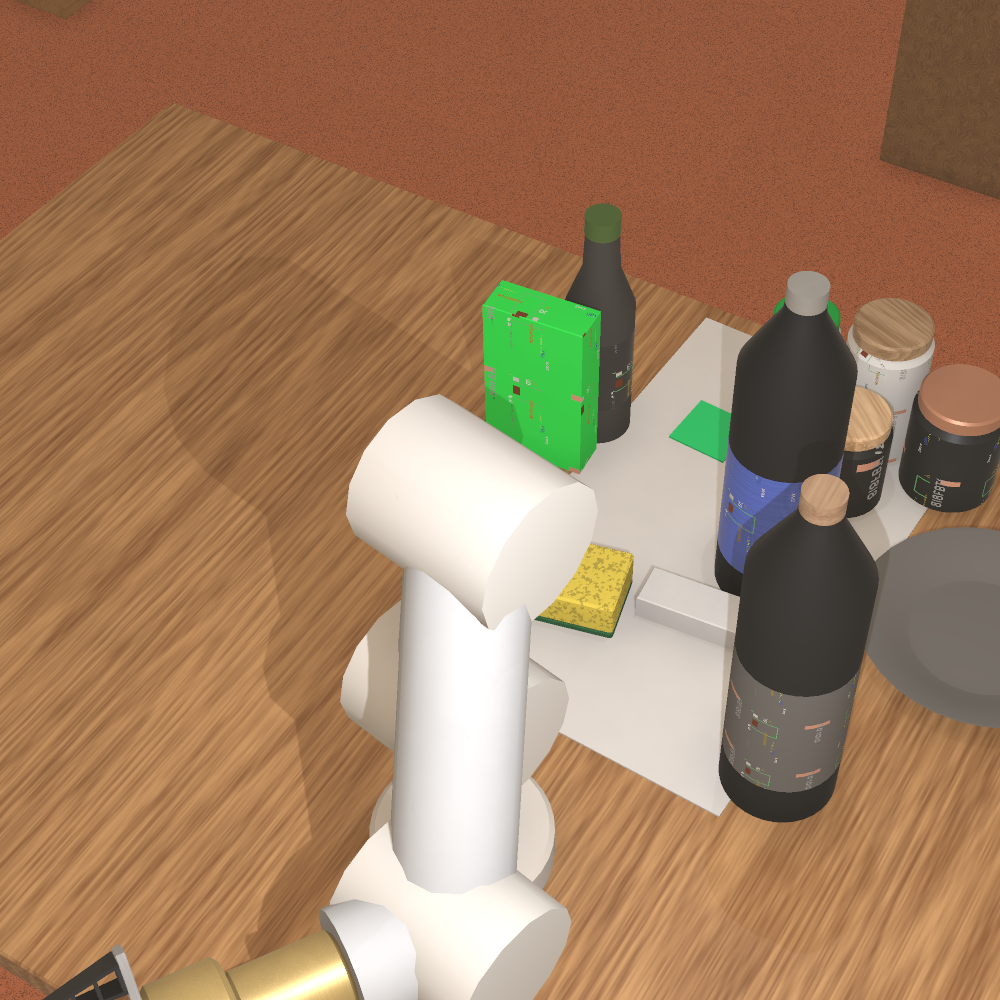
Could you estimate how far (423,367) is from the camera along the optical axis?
5.469ft

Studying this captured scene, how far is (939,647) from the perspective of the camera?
56.33 inches

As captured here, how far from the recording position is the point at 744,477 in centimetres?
136.5

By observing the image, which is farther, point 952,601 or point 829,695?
point 952,601

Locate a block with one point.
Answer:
(689, 607)

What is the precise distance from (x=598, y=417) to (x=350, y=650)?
1.014 feet

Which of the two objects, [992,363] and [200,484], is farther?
[992,363]

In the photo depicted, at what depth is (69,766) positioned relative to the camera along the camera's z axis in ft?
4.50

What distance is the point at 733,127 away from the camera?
11.204 ft

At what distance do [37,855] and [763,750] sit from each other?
534 mm

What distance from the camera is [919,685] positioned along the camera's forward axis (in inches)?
54.89

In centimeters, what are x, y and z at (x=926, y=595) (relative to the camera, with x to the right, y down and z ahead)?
(34.7, 7.8, 146.7)

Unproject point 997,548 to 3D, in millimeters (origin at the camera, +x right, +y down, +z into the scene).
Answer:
(410, 40, 1484)

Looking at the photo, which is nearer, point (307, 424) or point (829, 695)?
point (829, 695)

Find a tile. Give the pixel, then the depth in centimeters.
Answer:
[705,430], 160.0 centimeters

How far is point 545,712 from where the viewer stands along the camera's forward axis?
45.73 inches

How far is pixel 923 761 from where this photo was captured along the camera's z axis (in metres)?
1.36

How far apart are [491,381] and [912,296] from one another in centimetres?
171.5

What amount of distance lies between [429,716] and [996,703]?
1.775ft
